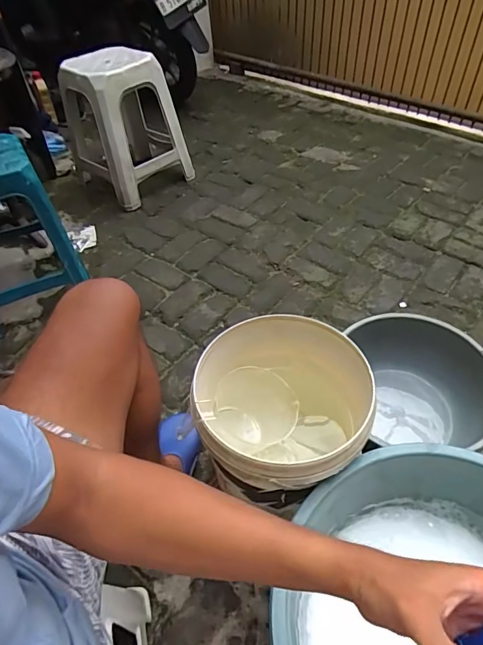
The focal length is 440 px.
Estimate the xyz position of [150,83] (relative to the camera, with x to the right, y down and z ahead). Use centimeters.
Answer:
(-32.2, -84.8, 154.9)

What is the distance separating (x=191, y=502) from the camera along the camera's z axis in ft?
1.25

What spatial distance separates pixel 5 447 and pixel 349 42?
284.0cm

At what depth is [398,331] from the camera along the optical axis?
1077 mm

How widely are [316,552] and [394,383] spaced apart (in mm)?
854

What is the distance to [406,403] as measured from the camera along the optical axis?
1141 mm

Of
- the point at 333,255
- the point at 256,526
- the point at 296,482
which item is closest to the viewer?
the point at 256,526

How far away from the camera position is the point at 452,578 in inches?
12.73

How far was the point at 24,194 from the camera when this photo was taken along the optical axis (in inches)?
43.14

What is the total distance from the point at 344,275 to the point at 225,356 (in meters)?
0.73

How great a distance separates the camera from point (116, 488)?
0.38m

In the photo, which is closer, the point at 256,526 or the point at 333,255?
the point at 256,526

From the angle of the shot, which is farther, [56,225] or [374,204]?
[374,204]

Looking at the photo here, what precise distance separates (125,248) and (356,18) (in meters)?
1.92

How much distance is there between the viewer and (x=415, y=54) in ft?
7.52

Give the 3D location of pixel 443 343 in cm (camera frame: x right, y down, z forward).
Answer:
(48.9, 5.1, 105.7)

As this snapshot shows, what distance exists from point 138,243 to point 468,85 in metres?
1.75

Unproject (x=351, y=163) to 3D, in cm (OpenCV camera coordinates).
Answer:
(48.8, -70.7, 194.3)

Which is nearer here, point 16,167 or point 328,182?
point 16,167

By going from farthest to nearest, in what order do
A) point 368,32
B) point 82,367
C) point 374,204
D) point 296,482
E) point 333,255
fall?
point 368,32
point 374,204
point 333,255
point 296,482
point 82,367

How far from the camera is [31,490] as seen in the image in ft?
1.05

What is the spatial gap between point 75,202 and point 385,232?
125.9 cm

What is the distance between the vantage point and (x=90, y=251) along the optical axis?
5.139 ft
